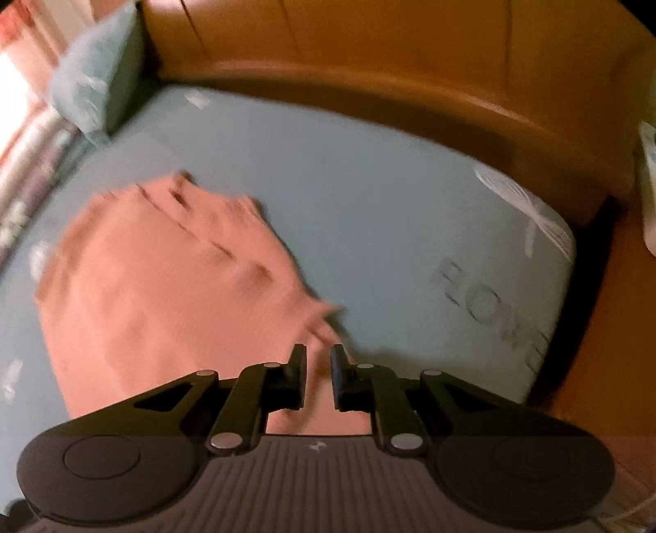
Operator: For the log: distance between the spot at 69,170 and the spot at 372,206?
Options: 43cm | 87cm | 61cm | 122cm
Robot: 87cm
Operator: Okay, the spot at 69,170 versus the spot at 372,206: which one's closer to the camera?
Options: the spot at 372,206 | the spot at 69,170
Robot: the spot at 372,206
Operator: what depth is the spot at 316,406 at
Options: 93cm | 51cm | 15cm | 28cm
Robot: 15cm
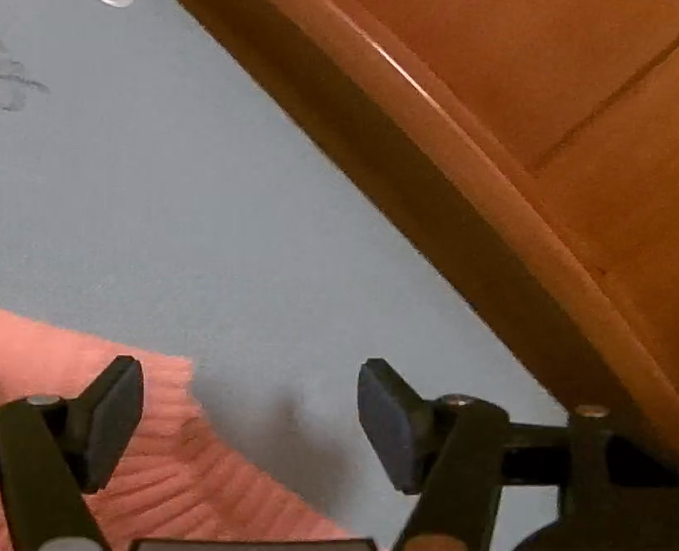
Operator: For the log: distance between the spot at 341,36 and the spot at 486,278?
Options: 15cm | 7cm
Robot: 15cm
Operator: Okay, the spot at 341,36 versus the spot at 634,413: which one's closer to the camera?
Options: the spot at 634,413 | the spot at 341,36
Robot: the spot at 341,36
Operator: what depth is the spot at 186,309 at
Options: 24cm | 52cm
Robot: 24cm
